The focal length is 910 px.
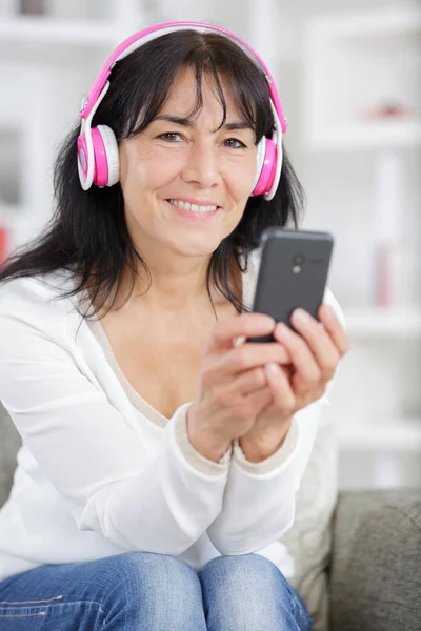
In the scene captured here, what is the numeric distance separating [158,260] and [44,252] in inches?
7.1

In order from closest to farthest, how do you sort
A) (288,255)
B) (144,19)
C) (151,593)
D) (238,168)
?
(288,255) < (151,593) < (238,168) < (144,19)

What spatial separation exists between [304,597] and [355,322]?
126 cm

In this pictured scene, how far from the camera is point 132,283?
135 cm

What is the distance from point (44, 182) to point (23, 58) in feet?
1.21

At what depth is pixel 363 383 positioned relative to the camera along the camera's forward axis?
288cm

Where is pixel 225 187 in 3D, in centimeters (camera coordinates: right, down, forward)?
(2, -17, 123)

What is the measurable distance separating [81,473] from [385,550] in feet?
1.63

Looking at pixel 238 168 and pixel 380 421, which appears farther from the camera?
pixel 380 421

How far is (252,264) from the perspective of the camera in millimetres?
1432

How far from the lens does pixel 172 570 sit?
1.09m

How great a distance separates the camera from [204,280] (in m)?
1.40

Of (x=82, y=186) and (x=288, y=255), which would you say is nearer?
(x=288, y=255)

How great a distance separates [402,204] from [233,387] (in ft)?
6.79

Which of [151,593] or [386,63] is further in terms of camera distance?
[386,63]

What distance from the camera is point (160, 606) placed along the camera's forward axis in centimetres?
103

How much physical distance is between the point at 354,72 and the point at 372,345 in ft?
2.78

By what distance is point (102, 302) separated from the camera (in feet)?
4.35

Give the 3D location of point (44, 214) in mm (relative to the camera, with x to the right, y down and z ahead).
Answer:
(-490, -300, 2695)

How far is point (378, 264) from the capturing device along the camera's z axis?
262 cm

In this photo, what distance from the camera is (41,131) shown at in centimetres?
275

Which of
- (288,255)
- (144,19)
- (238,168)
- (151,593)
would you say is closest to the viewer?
(288,255)

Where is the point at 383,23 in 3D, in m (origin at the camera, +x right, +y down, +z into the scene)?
(0.49, -0.83, 2.58)
